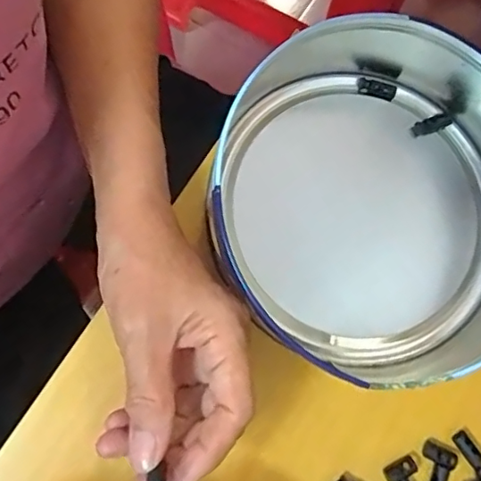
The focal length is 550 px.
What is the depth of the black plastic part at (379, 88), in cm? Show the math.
Edges: (356, 83), (396, 93)
True span ≈ 2.8 cm
Apparent span = sqrt((396 - 356)^2 + (93 - 83)^2) = 41 px
Depth = focal length * true span / apparent span = 550 * 2.8 / 41 = 37.6 cm
